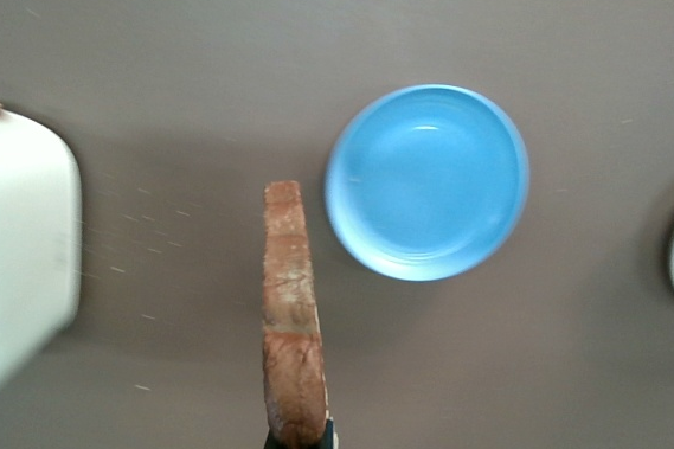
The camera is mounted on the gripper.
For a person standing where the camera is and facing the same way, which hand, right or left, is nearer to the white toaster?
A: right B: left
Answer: B: left
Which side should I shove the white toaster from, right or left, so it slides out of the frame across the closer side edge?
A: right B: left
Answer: A: right
